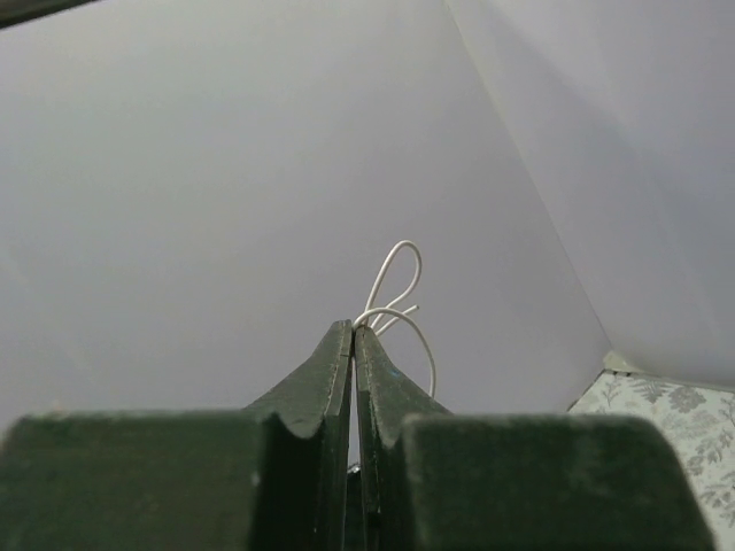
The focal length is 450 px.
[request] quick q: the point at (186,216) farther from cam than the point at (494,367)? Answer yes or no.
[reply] No
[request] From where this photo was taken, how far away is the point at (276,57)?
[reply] 0.674 metres
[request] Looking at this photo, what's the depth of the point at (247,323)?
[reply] 0.642 metres
